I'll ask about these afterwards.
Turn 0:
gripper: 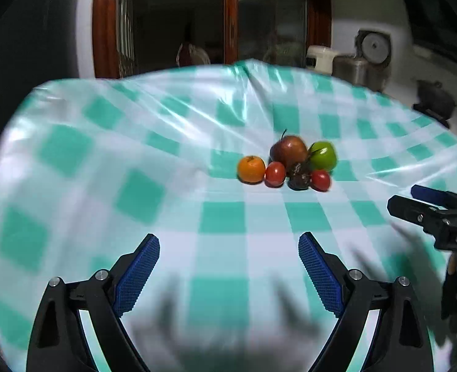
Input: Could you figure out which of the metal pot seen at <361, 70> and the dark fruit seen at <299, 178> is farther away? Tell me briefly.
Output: Farther: the metal pot
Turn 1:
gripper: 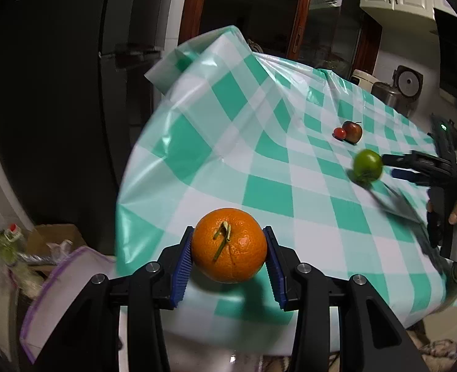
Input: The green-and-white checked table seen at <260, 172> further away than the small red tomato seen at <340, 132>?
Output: Nope
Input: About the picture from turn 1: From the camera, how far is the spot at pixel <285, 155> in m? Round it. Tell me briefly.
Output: Close to 0.29 meters.
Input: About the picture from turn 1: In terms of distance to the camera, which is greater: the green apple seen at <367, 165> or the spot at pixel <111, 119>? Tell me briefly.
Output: My answer is the spot at pixel <111, 119>.
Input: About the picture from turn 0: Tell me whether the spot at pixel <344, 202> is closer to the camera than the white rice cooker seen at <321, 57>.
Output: Yep
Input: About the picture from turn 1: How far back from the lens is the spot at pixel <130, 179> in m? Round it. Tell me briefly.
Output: Its depth is about 0.15 meters.
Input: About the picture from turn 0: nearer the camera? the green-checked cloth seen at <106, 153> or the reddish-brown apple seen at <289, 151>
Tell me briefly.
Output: The green-checked cloth is nearer.
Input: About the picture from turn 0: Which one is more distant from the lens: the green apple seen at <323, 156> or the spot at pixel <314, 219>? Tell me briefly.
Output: My answer is the green apple seen at <323, 156>.
